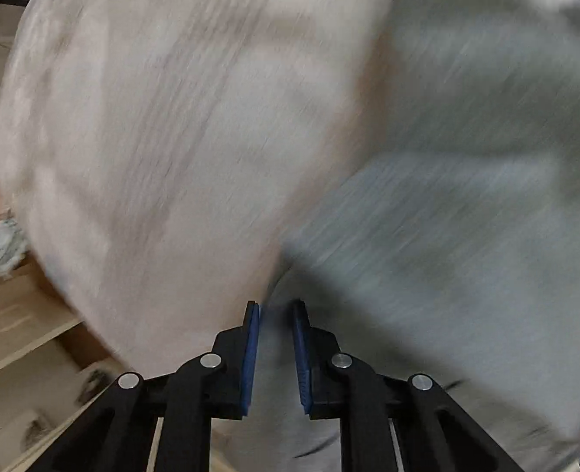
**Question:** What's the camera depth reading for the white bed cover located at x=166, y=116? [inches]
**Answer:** around 5.0 inches

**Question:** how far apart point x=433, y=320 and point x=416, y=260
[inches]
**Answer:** around 1.1 inches

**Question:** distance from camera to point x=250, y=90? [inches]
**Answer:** around 4.4 inches

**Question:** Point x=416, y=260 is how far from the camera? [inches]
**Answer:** around 3.7 inches

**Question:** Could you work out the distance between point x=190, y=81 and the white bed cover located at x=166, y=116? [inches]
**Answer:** around 0.9 inches

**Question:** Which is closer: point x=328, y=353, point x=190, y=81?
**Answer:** point x=328, y=353

